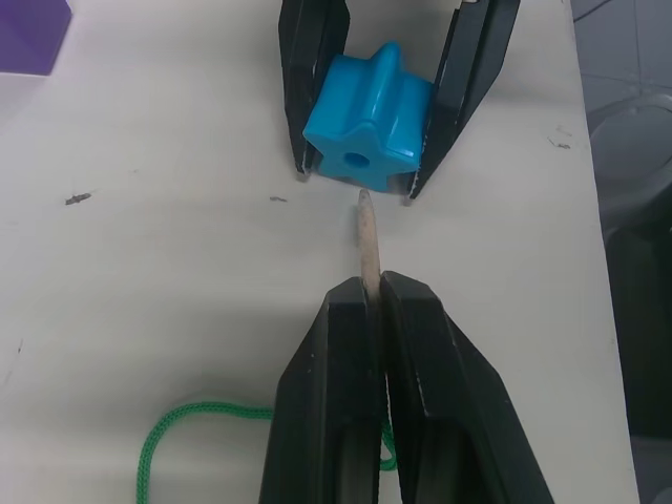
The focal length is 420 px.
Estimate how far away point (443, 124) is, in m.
0.107
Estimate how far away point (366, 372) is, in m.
0.063
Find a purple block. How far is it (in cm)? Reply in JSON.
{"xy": [30, 38], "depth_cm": 12.9}
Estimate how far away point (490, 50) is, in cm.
10.4
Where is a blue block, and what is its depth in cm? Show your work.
Pixel: (370, 116)
Edges: (352, 180), (393, 42)
Size in pixels = sqrt((393 - 352)^2 + (180 - 42)^2) = 144 px
Real size: about 3.9 cm
Distance = focal length * real size / size in pixels = 420 * 3.9 / 144 = 11.4 cm
